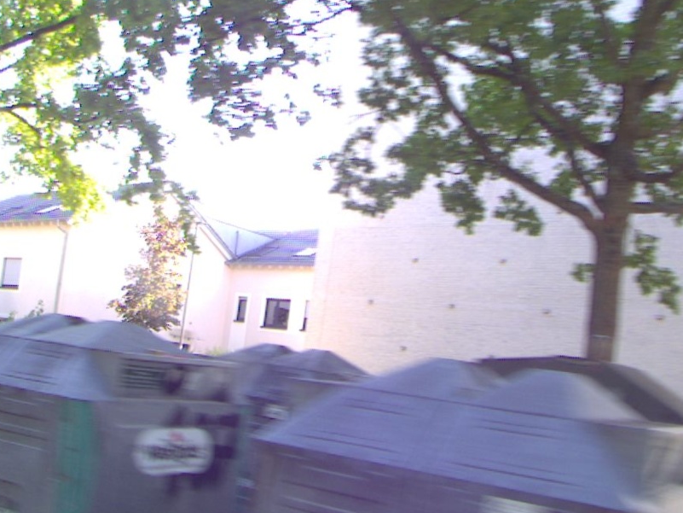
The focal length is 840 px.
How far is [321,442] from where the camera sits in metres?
3.12

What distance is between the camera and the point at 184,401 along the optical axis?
188 inches

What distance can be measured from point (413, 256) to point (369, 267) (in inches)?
56.9

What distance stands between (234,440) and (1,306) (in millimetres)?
39526

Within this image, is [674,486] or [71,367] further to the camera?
[71,367]

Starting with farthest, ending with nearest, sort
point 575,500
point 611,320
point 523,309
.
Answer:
1. point 523,309
2. point 611,320
3. point 575,500

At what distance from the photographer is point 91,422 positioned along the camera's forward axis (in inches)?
160

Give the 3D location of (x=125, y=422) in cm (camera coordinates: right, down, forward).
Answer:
(-112, 83, 427)

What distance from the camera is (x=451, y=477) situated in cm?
280

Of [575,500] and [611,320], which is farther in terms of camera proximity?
[611,320]

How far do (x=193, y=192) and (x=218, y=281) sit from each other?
94.0 feet

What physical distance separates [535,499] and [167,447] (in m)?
2.50

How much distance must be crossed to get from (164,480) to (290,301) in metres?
37.7

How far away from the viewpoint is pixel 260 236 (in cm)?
4683

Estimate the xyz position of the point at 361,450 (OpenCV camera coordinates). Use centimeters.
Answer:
(7, 67, 298)

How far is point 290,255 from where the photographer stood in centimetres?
4354

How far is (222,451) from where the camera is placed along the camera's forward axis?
16.2 feet

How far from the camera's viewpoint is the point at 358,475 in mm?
2980

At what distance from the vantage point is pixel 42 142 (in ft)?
57.2

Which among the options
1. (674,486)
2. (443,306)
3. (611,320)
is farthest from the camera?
(443,306)

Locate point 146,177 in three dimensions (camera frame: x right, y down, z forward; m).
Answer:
(-3.56, -1.34, 15.60)

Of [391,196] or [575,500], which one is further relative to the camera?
[391,196]

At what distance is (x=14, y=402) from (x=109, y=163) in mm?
12795
